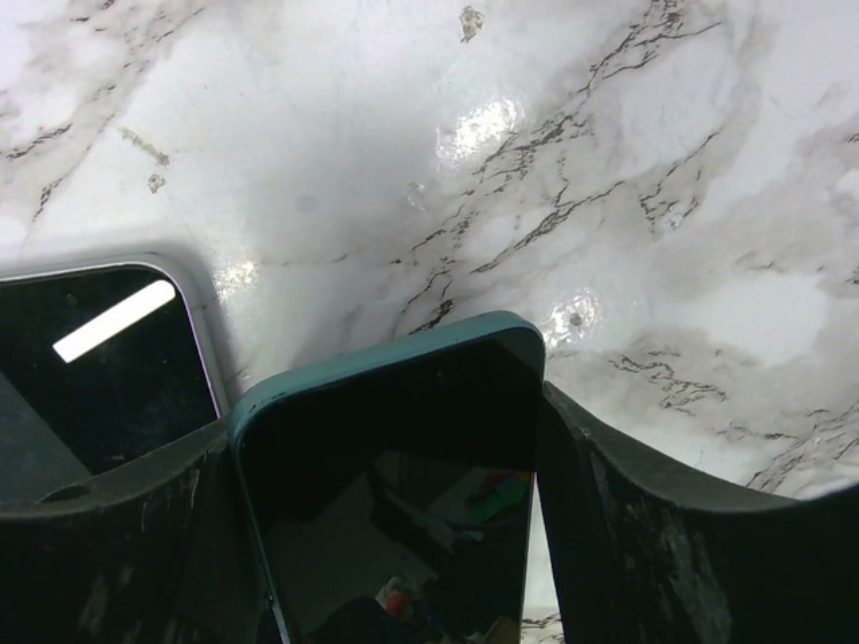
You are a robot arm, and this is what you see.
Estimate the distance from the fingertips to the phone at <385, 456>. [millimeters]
Around 24 millimeters
